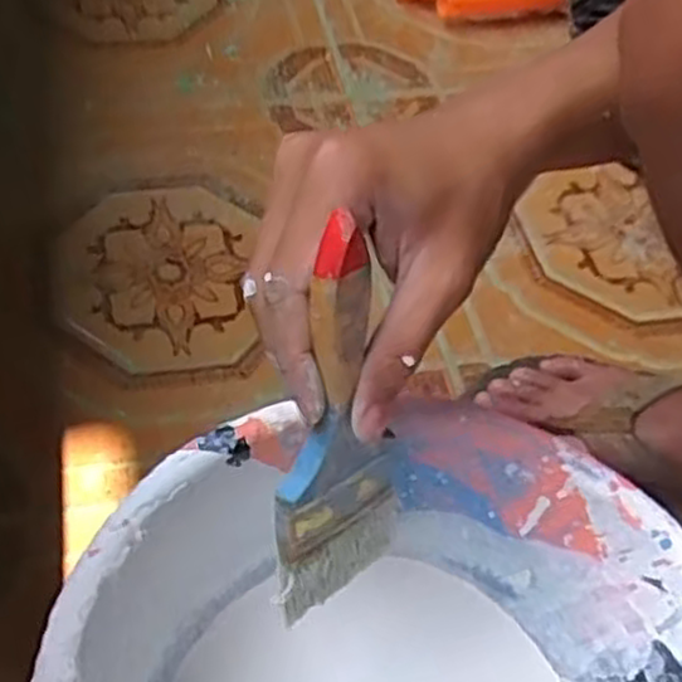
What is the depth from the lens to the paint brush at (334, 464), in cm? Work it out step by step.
Edges: (337, 209), (337, 592)
Actual size across the view ≈ 14.5 cm
Size in pixels = 592 − 209 = 383 px
Focal length ≈ 900 px
Distance from the camera = focal length × actual size / size in pixels = 900 × 14.5 / 383 = 34.1 cm
